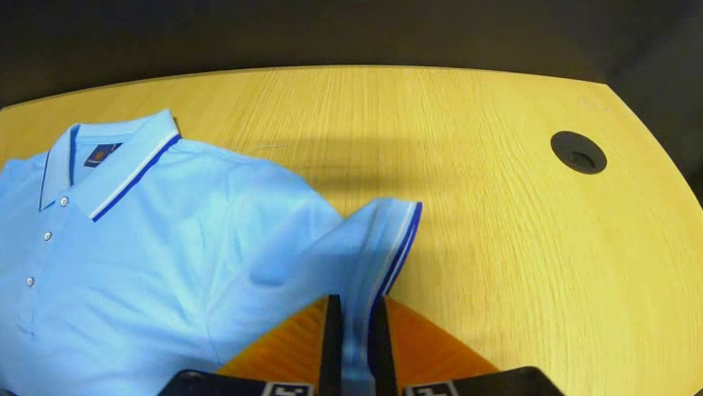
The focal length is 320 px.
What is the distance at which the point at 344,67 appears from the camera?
29.6cm

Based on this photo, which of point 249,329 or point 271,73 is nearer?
point 249,329

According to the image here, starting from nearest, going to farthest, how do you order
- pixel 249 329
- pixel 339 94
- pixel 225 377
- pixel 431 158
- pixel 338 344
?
1. pixel 225 377
2. pixel 338 344
3. pixel 249 329
4. pixel 431 158
5. pixel 339 94

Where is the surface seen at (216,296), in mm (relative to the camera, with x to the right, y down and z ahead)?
(-76, 65, 160)

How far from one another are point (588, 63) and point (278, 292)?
386 mm

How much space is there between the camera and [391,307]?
0.13 meters

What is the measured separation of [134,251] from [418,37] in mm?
311

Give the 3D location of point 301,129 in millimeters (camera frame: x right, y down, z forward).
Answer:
(-40, -60, 240)

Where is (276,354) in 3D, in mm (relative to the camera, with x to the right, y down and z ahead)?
(-26, 63, 97)

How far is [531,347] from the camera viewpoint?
131 millimetres

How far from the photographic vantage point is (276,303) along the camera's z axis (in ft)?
0.51

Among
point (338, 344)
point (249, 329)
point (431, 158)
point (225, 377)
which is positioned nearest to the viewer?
point (225, 377)

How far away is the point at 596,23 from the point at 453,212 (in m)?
0.27

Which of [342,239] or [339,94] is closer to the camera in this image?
[342,239]

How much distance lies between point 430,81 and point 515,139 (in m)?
0.11

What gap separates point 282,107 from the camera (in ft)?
0.86

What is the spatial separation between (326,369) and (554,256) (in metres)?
0.15

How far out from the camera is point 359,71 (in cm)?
29.0

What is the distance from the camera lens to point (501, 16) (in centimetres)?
21.7

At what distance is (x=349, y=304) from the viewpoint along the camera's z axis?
5.69 inches

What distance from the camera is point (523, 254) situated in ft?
0.54

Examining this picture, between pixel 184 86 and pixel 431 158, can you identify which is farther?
pixel 184 86

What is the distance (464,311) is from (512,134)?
0.523ft
